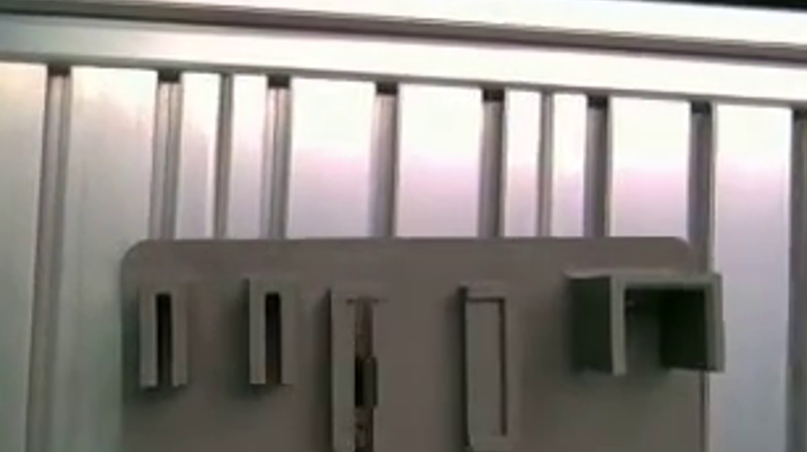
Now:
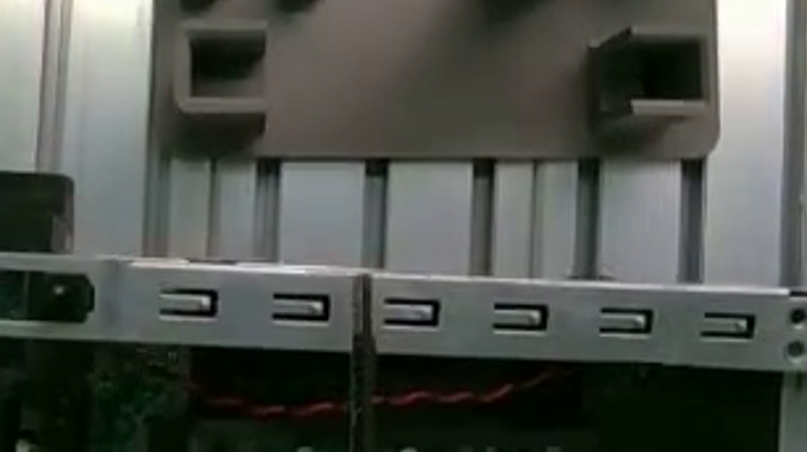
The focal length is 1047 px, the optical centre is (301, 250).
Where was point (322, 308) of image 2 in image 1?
out of view
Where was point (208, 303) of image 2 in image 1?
out of view
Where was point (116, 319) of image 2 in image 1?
out of view
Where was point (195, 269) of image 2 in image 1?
out of view
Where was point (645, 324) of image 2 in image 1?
out of view
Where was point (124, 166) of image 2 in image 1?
out of view
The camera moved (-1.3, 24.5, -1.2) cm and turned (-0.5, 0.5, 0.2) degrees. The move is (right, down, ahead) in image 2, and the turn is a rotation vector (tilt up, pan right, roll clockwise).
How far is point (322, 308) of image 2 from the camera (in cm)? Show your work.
In image 1: out of view, so can't triangulate
Depth by eye ~ 20.7 cm
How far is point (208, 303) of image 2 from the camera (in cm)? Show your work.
In image 1: out of view, so can't triangulate
Depth by eye ~ 20.5 cm
